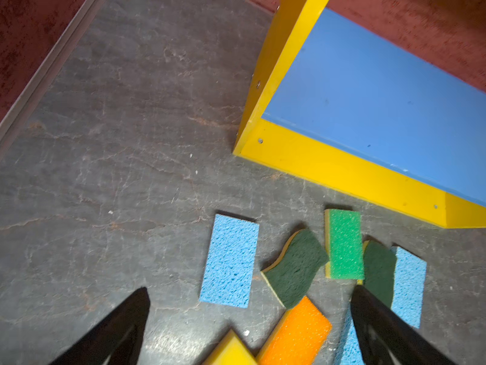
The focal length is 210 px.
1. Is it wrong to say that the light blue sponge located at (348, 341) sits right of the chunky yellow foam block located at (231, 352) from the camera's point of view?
no
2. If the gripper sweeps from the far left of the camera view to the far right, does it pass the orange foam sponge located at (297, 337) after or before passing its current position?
after
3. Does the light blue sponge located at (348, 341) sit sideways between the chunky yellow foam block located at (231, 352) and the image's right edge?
yes
